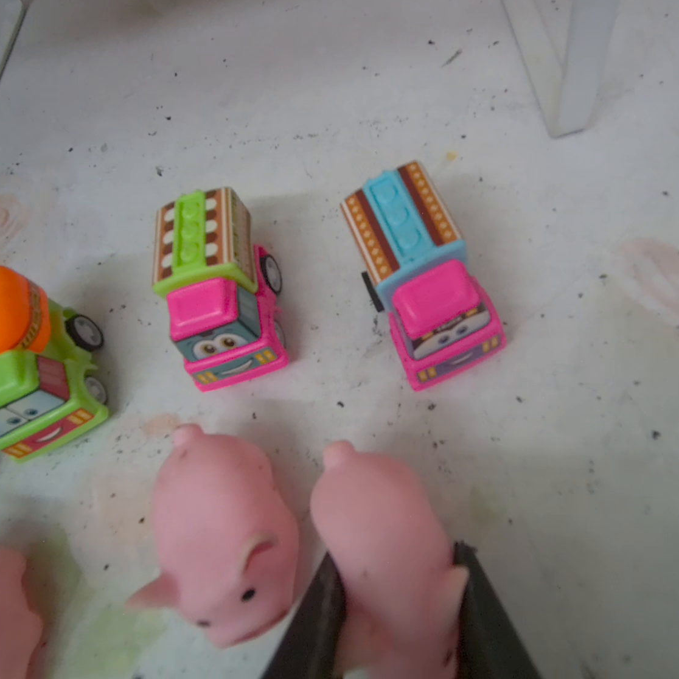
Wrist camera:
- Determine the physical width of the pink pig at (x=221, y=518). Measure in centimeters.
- about 3.5 cm
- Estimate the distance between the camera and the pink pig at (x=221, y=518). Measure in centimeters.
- about 9.5 cm
